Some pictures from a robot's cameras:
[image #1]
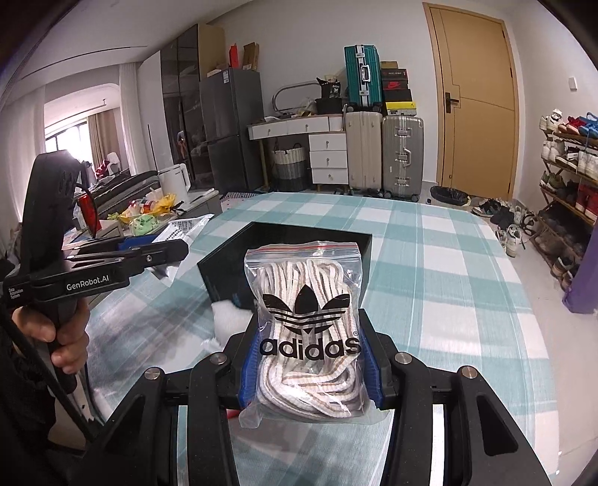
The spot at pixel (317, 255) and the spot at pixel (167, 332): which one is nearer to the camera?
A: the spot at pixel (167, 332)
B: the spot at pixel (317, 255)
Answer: B
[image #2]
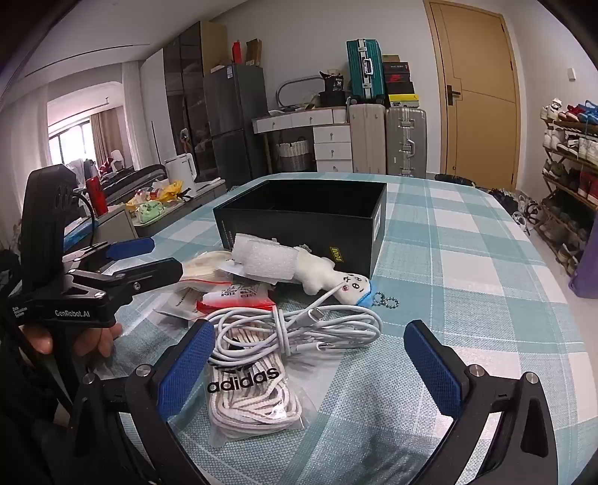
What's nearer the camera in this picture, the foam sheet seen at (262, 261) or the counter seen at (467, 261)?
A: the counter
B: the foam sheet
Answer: B
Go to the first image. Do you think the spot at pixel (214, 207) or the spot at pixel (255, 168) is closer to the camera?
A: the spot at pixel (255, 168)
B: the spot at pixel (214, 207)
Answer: B
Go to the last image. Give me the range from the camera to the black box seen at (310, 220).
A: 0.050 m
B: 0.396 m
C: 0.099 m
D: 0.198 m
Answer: D
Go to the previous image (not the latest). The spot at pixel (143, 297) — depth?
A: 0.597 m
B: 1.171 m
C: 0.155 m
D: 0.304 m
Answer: D
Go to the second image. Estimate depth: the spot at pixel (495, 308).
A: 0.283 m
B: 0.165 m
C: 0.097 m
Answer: B
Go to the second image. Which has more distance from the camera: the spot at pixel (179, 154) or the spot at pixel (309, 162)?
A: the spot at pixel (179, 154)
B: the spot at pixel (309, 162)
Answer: A
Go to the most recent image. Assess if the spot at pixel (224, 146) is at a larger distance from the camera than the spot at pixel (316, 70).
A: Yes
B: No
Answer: A
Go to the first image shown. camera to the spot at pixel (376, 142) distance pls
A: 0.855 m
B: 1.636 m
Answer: B
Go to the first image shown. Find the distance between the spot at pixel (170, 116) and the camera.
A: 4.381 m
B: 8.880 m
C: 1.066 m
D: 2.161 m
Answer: D
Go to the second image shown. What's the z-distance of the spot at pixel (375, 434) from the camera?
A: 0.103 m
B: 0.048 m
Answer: A
